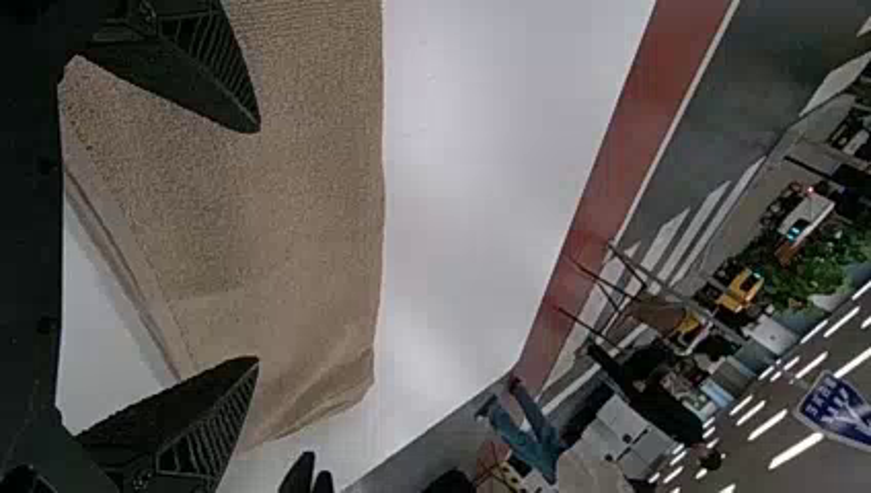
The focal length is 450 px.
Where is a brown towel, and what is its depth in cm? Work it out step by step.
Pixel: (235, 220)
Opposite edges: (86, 225), (382, 222)
Apparent size = sqrt((382 - 86)^2 + (225 - 222)^2) = 296 px
Real size ≈ 18.5 cm
Distance = focal length * real size / apparent size = 450 * 18.5 / 296 = 28.1 cm
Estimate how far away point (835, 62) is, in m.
4.645
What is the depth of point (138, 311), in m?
0.273
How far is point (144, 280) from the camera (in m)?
0.261
